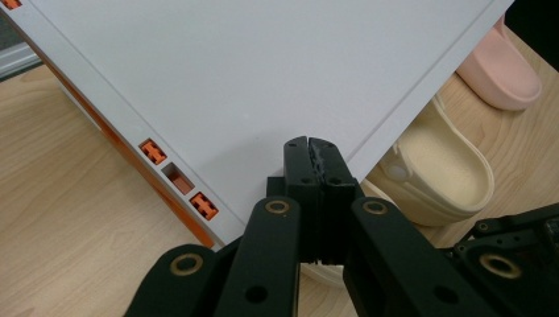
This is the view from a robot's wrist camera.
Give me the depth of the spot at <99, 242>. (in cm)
Approximately 23.7 cm.
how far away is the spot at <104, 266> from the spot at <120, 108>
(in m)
Approximately 0.187 m.
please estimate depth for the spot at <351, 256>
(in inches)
Approximately 3.0 in.
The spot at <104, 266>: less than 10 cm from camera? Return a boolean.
False
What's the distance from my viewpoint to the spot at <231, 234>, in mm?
Approximately 87 mm.
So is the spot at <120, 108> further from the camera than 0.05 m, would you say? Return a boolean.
True
